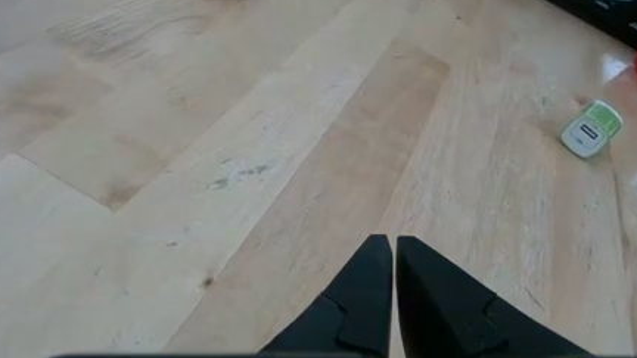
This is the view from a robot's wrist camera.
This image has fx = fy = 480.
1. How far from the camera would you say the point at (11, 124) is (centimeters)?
About 19.8 centimeters
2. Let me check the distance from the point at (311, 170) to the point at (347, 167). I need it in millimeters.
About 20 millimeters
